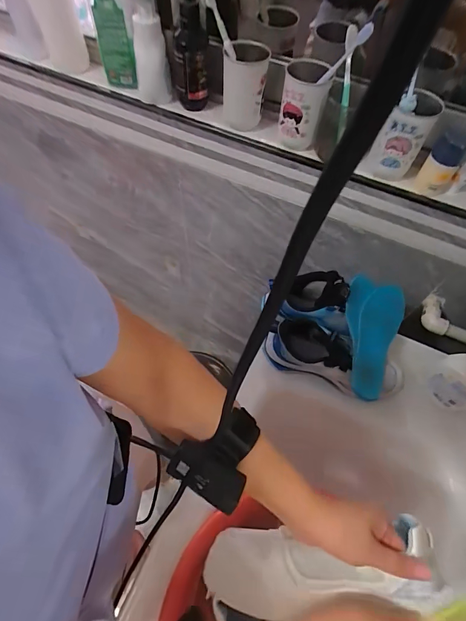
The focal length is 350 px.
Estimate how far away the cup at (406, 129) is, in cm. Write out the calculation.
Opposite edges: (431, 92), (378, 178)
Real size ≈ 16.3 cm
Apparent size = √((431 − 378)² + (178 − 92)²) = 101 px
Depth = focal length × real size ÷ apparent size = 350 × 16.3 ÷ 101 = 56.5 cm
